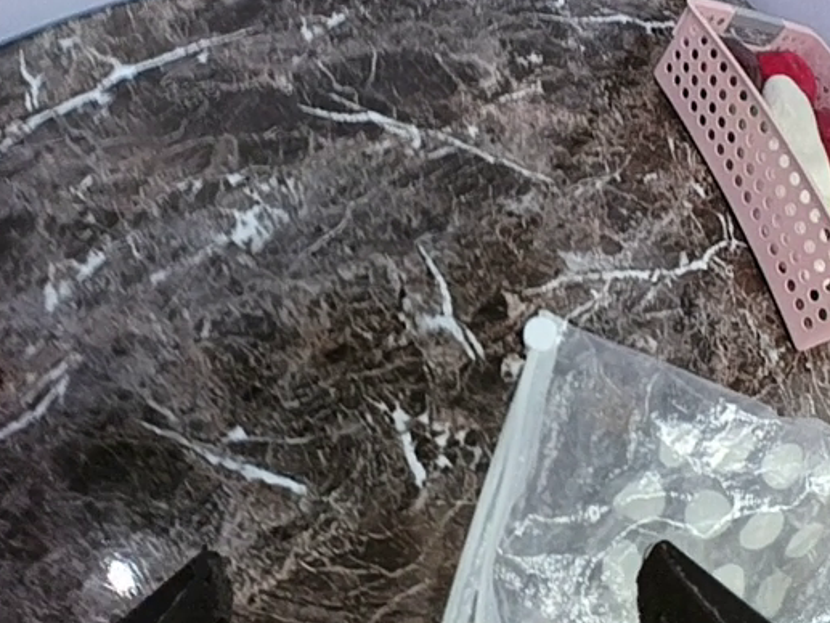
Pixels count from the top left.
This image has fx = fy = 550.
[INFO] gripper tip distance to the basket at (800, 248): 35 cm
